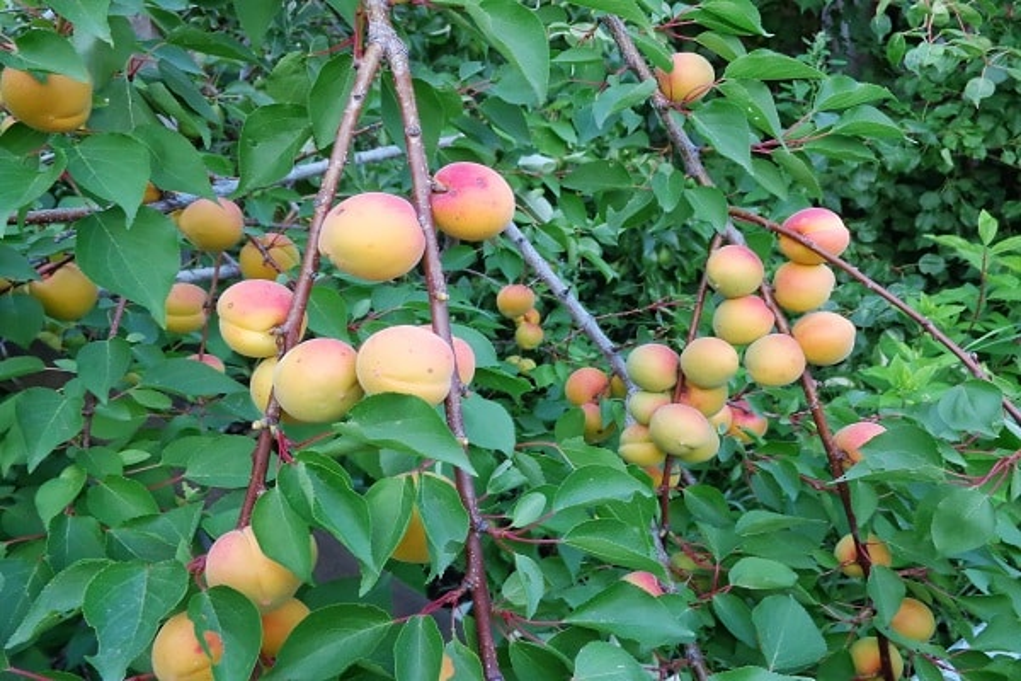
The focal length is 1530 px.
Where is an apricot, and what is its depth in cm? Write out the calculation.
Location: (373, 237)
Endpoints: (320, 232), (424, 240)
Apparent span = √((424 - 320)² + (240 - 232)²) = 104 px
Actual span ≈ 4.8 cm
Distance = focal length × actual span / apparent span = 1530 × 4.8 / 104 = 70.6 cm
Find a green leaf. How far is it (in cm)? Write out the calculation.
Location: (404, 428)
Endpoints: (351, 411), (473, 469)
Apparent span = √((473 - 351)² + (469 - 411)²) = 135 px
Actual span ≈ 5.6 cm
Distance = focal length × actual span / apparent span = 1530 × 5.6 / 135 = 63.5 cm
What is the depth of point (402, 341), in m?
0.670
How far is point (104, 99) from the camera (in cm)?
93.3
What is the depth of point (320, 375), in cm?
67.4
